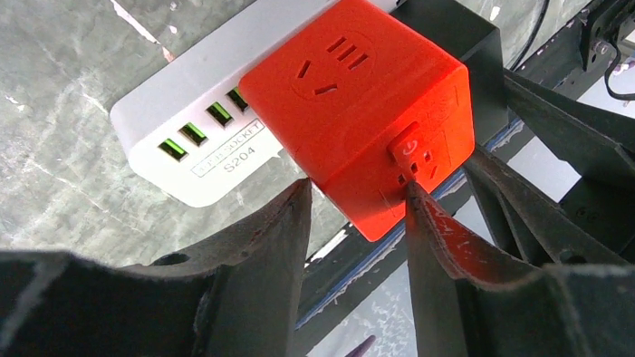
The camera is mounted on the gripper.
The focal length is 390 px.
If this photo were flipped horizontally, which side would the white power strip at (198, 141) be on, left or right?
Right
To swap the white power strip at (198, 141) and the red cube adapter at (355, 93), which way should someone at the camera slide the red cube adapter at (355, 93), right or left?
Left
